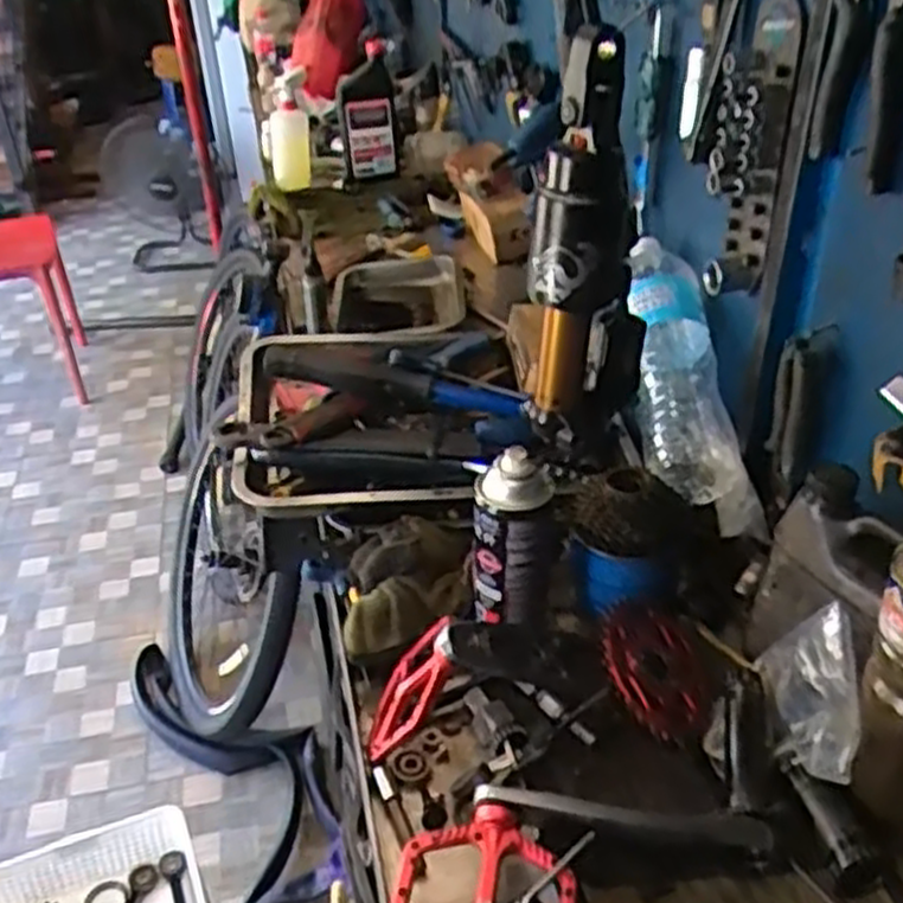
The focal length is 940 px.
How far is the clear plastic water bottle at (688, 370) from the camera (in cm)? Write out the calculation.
Edges: (640, 240), (704, 505)
Physical span ≈ 27.8 cm
Span in the image = √((704 - 640)² + (505 - 240)²) = 273 px
Distance = focal length · physical span / span in the image = 940 · 27.8 / 273 = 95.7 cm
